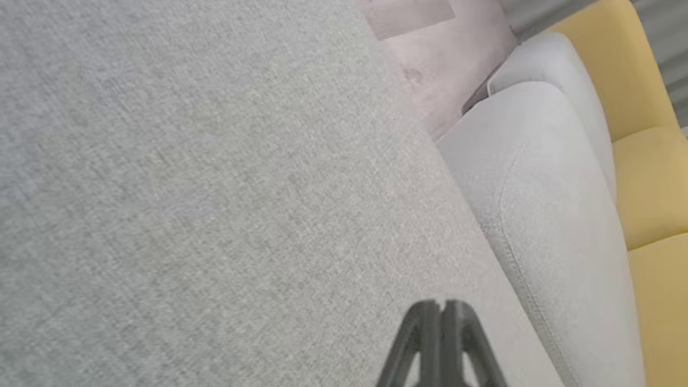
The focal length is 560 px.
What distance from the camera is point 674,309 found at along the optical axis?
3.887 feet

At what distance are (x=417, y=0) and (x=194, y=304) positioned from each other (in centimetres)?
188.1

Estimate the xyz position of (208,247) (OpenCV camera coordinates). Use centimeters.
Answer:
(-4.1, 1.7, 17.7)

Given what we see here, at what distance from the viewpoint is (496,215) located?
62.1 centimetres

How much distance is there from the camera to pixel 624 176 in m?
2.087

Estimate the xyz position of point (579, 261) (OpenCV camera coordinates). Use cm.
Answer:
(32.1, 9.0, 71.9)

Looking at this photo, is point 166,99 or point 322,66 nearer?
point 166,99

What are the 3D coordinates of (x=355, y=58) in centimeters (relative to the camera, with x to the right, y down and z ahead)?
(0.8, -7.8, 34.1)

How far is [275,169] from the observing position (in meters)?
0.219

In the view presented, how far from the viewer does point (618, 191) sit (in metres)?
1.971

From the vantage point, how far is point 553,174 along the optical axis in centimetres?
84.3

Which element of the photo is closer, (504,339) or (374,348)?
(374,348)

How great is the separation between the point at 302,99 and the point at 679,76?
3.604 meters

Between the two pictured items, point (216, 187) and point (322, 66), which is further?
point (322, 66)

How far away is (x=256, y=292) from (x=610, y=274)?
0.841 meters

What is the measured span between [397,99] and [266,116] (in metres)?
0.157

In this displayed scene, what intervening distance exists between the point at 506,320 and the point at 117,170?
27.8 cm

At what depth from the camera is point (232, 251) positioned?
0.603 feet

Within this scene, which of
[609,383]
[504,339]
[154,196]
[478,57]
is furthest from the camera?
[478,57]

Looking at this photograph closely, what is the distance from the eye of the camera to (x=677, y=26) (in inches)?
122.04

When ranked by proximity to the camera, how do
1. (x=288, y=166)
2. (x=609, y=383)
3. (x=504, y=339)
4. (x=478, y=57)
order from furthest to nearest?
(x=478, y=57) > (x=609, y=383) > (x=504, y=339) > (x=288, y=166)

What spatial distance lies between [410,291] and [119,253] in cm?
14.1

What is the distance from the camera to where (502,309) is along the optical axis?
36.4 cm
